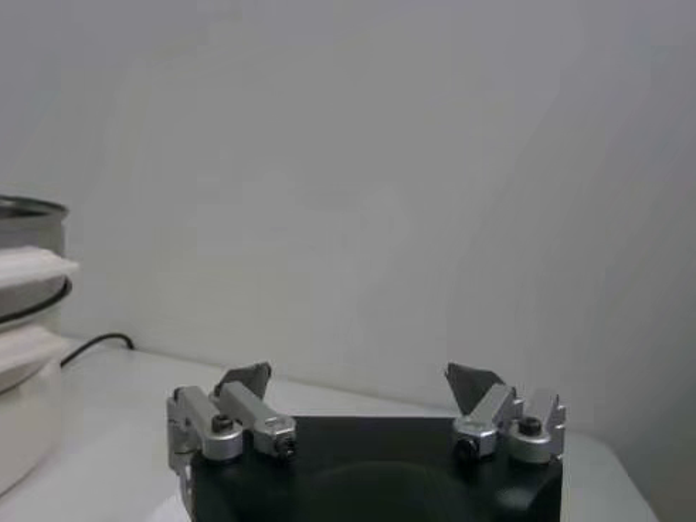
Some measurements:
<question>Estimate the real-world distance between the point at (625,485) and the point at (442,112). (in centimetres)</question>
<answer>Roughly 42.9 centimetres.</answer>
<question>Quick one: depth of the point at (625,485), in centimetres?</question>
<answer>Roughly 45.1 centimetres.</answer>
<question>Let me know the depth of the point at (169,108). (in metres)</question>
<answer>Roughly 0.610 metres.</answer>
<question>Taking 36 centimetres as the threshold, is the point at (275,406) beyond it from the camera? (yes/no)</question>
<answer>Yes.</answer>
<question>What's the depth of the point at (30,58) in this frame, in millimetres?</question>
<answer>Roughly 645 millimetres.</answer>
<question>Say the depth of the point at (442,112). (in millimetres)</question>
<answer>Roughly 538 millimetres.</answer>
